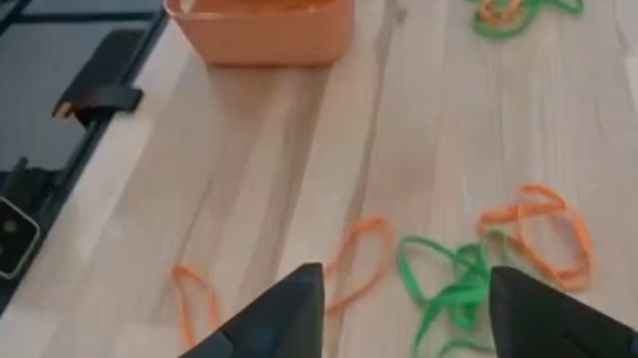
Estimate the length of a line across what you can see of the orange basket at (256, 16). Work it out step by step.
True size ≈ 15.8 cm
Edges: (166, 5), (352, 5)
Size in the image = 352 − 166 = 186 px
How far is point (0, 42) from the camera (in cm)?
201.8
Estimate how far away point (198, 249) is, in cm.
35.0
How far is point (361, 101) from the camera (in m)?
0.412
